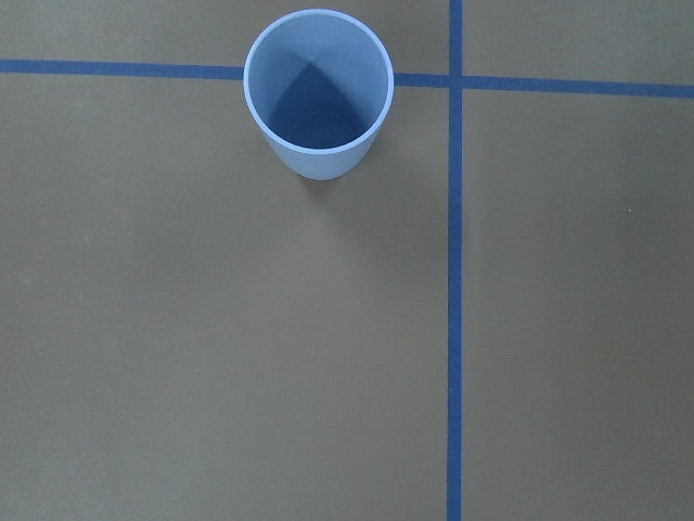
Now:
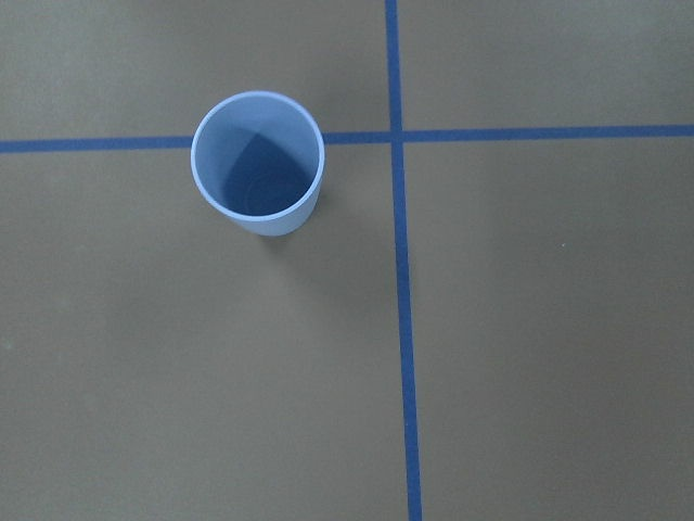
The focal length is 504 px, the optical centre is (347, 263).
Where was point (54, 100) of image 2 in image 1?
[82, 18]
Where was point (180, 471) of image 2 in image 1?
[205, 427]
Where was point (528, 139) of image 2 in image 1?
[598, 93]
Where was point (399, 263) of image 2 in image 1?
[451, 219]
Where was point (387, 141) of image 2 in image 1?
[445, 86]
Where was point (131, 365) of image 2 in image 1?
[157, 311]
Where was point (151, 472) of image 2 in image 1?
[174, 427]
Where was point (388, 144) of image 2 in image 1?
[446, 90]
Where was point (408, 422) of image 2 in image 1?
[451, 390]
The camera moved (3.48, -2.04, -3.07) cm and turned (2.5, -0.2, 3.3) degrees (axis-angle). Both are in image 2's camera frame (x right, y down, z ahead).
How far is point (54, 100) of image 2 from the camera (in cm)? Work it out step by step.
In image 1: (82, 18)
Lens distortion: small
With the camera's turn undone = (82, 18) rotated by (-2.5, 0.2, -3.3) degrees = (77, 60)
Parallax in y = 60 - 100 = -40 px
Pixels from centre = 60 - 263 = -203 px
Depth = (focal length · move down - pixels from centre · move ahead) / parallax = (504 · (-2.04) - (-203) · (-3.07)) / (-40) = (-1028.16 - 623.21) / (-40) = -1651.37 / (-40) = 41.3 cm
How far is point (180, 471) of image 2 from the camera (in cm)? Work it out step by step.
In image 1: (205, 427)
Lens distortion: small
With the camera's turn undone = (205, 427) rotated by (-2.5, 0.2, -3.3) degrees = (215, 460)
Parallax in x = 215 - 180 = 35 px
Pixels from centre = 215 - 347 = -132 px
Depth = (focal length · move right - pixels from centre · move ahead) / parallax = (504 · 3.48 - (-132) · (-3.07)) / 35 = (1753.92 - 405.24) / 35 = 1348.68 / 35 = 38.5 cm
